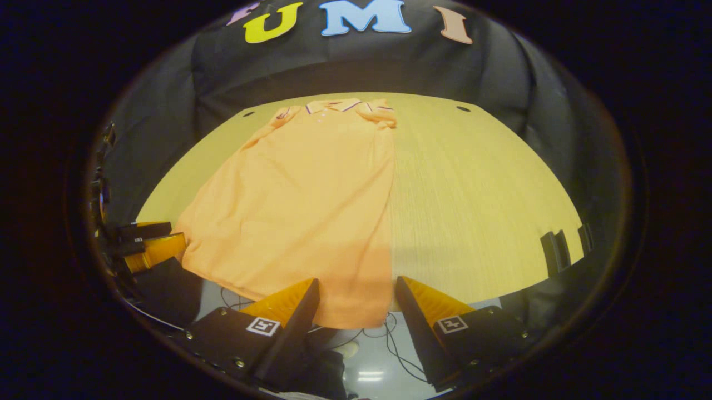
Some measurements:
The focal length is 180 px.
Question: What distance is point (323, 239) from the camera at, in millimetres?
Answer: Roughly 180 millimetres

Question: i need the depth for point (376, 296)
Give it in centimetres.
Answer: Roughly 13.7 centimetres

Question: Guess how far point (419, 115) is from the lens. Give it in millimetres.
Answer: Roughly 403 millimetres

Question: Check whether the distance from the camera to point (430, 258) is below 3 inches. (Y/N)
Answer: N

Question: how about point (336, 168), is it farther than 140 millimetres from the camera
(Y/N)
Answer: Y

